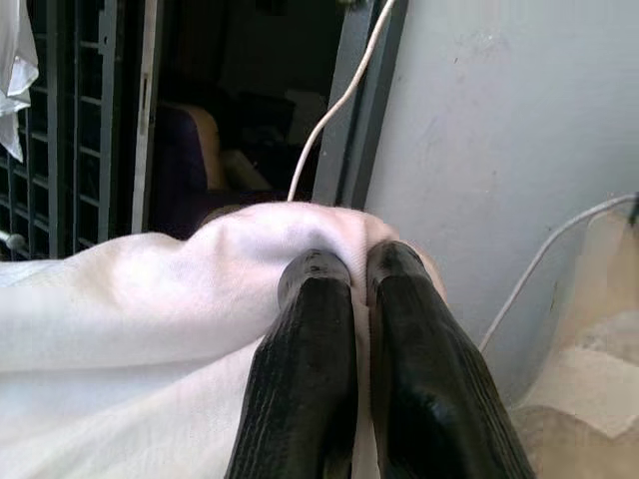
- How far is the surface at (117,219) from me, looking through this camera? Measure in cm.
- 118.3 cm.
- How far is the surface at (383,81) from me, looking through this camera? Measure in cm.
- 62.9 cm.
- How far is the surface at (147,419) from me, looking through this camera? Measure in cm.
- 9.5 cm.
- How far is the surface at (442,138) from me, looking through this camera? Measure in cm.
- 64.4 cm.
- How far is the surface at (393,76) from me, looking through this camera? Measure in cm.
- 63.1 cm.
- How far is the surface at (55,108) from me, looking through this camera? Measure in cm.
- 108.1 cm.
